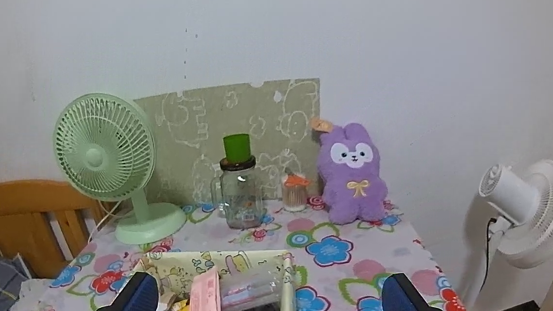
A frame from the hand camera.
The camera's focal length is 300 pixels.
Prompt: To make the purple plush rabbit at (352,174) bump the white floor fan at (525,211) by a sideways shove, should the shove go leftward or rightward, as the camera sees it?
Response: rightward

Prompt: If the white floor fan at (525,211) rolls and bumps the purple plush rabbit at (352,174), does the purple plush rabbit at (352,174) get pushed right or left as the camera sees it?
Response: left

